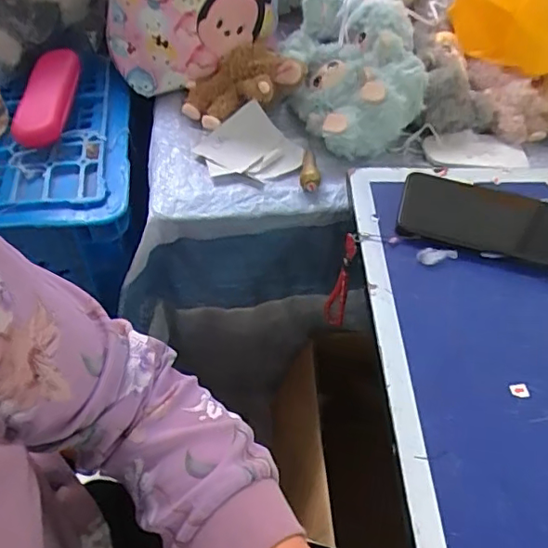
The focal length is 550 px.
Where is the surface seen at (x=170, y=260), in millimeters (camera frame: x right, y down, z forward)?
(-112, -15, 596)

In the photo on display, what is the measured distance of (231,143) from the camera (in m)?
0.58

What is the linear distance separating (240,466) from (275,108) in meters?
0.45

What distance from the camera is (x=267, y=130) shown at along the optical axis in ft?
1.95

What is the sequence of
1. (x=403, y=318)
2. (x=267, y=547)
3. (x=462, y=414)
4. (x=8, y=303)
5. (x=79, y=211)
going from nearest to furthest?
(x=8, y=303) < (x=267, y=547) < (x=462, y=414) < (x=403, y=318) < (x=79, y=211)

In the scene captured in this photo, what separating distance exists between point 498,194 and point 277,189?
0.21 metres

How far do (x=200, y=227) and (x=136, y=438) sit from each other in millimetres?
253

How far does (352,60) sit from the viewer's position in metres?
0.58

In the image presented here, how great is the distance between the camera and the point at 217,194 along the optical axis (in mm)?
554

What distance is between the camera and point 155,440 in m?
0.35

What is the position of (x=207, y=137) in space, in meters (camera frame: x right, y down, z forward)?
(-0.071, -0.147, 0.588)

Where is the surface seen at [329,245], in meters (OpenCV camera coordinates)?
(0.058, -0.030, 0.581)

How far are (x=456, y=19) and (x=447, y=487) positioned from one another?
0.53 meters

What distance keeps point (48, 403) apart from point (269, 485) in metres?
0.14

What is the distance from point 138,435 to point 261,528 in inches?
3.85

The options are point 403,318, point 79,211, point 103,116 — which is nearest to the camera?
point 403,318

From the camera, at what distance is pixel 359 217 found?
1.652ft

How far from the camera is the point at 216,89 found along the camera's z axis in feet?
1.95

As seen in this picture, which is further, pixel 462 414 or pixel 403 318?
pixel 403 318

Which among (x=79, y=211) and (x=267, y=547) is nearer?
(x=267, y=547)

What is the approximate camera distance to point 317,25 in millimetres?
665

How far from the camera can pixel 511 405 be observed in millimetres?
411
